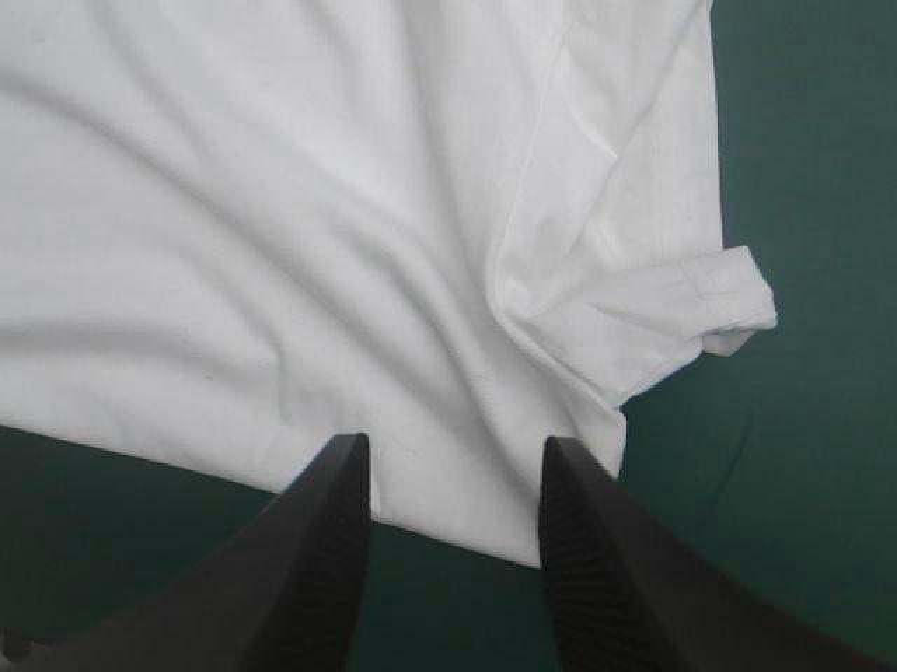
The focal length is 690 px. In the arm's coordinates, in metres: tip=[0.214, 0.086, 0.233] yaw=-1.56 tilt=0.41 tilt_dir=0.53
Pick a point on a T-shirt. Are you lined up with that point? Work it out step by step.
T-shirt: pixel (281, 238)
Where the gripper would land: (521, 395)
Offset right in the picture ≈ -0.101 m
Offset up in the picture ≈ 0.056 m
Picture right, in the arm's axes = (cos(yaw), sin(yaw)) = (cos(-1.56), sin(-1.56)) = (0.011, -1.000)
Picture up, in the arm's axes = (-sin(yaw), cos(yaw)) = (1.000, 0.011)
Move = offset right × picture right + offset up × picture up = -0.101 × (0.011, -1.000) + 0.056 × (1.000, 0.011) = (0.055, 0.102) m
Target = tip + move = (0.214, 0.086) + (0.055, 0.102) = (0.269, 0.188) m
Distance to move = √(0.055² + 0.102²) = 0.116 m
Lined up (within 0.02 m)? 0.116 ≥ 0.02, so no
